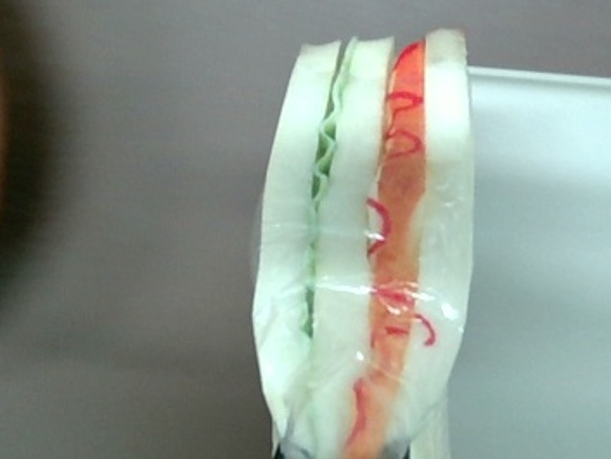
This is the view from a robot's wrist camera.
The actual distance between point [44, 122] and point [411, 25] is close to nineteen centimetres.
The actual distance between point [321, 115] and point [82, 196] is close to twenty-four centimetres.
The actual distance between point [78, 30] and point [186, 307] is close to fifteen centimetres.
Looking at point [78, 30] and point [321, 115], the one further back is point [78, 30].
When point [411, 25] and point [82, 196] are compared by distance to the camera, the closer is point [411, 25].
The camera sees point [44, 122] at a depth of thirty-six centimetres.
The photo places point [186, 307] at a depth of thirty-eight centimetres.
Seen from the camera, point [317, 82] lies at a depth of sixteen centimetres.
